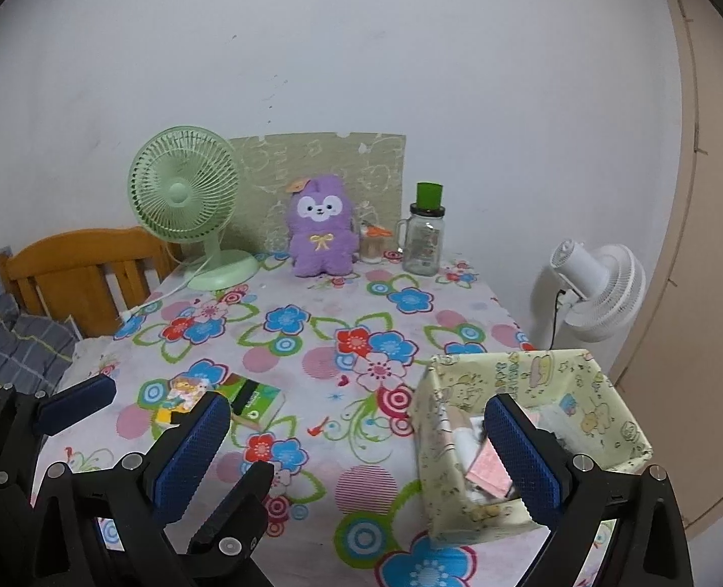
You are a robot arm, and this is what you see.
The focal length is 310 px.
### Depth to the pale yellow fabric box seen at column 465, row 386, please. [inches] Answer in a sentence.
In camera coordinates, the pale yellow fabric box seen at column 465, row 386 has a depth of 11.4 in.

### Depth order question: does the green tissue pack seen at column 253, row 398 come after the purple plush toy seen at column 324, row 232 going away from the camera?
No.

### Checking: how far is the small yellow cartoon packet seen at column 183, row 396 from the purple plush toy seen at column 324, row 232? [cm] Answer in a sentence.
From the small yellow cartoon packet seen at column 183, row 396 to the purple plush toy seen at column 324, row 232 it is 41.0 cm.

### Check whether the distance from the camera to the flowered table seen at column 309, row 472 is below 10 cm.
No.

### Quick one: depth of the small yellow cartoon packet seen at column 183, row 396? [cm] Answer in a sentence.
The small yellow cartoon packet seen at column 183, row 396 lies at roughly 31.1 cm from the camera.

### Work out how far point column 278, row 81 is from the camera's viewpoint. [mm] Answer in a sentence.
Seen from the camera, point column 278, row 81 lies at a depth of 554 mm.

